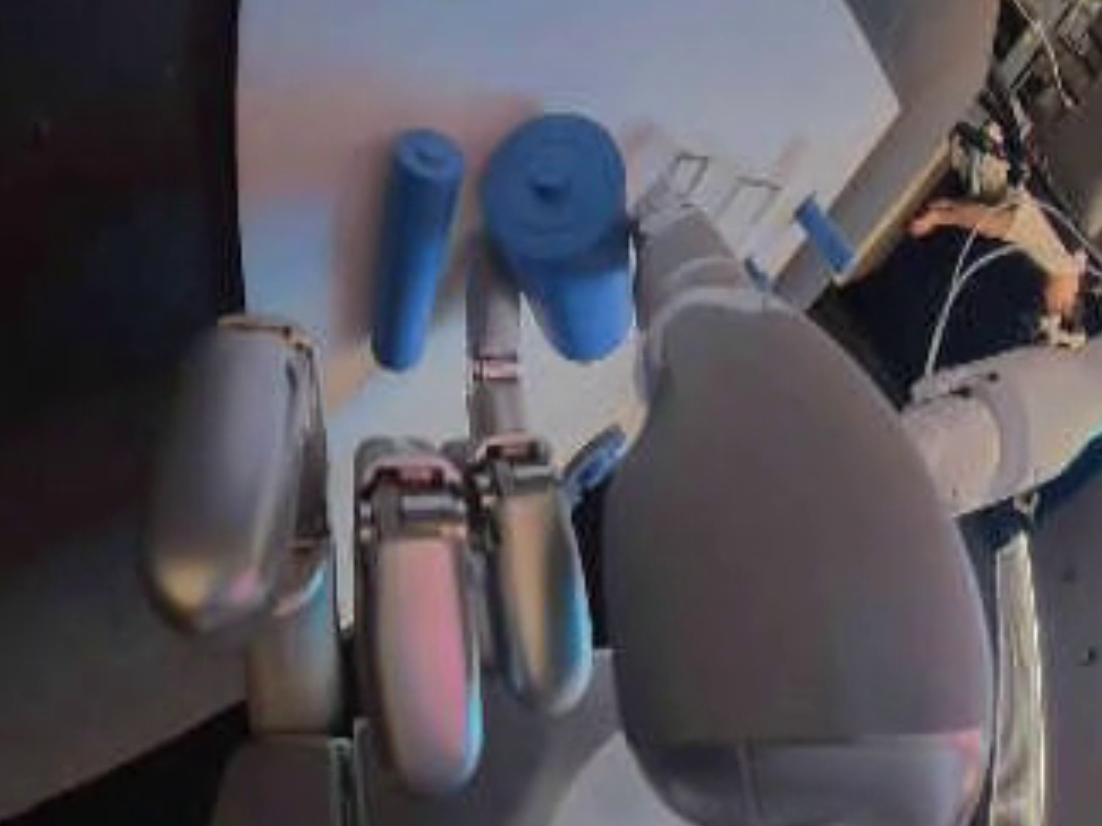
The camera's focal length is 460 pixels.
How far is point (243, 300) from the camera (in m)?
0.083
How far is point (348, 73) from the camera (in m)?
0.068
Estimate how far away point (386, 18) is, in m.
0.066
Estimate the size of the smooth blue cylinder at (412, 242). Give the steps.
Actual span ~ 4.8 cm
Opposite edges: (389, 368), (432, 134)
Span in the image = sqrt((432 - 389)**2 + (368 - 134)**2) = 238 px
